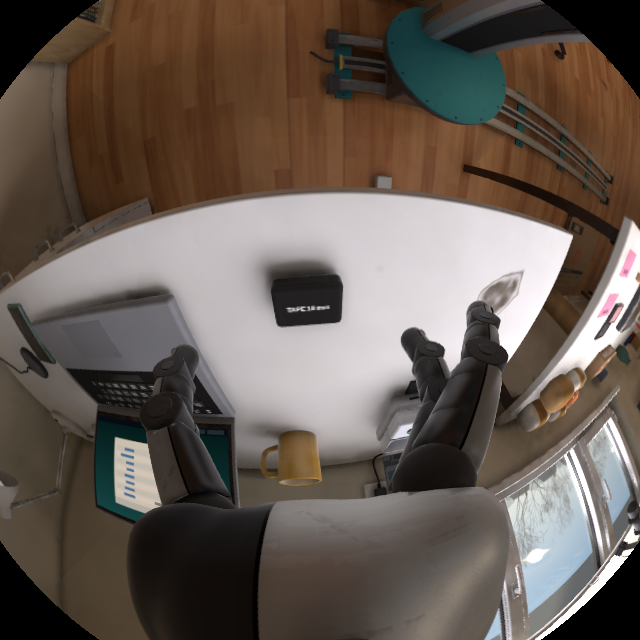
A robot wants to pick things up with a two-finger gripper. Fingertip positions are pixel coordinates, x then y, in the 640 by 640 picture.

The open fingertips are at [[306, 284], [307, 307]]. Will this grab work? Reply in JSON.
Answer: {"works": false, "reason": "too_narrow"}

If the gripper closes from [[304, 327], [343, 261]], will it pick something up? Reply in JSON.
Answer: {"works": true}

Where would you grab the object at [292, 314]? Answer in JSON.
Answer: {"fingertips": [[301, 253], [312, 330]]}

